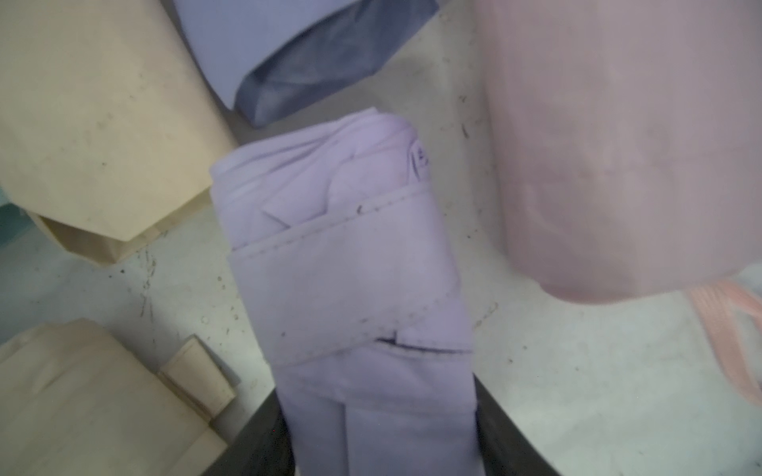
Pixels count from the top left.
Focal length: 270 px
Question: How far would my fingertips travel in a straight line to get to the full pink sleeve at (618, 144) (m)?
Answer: 0.096 m.

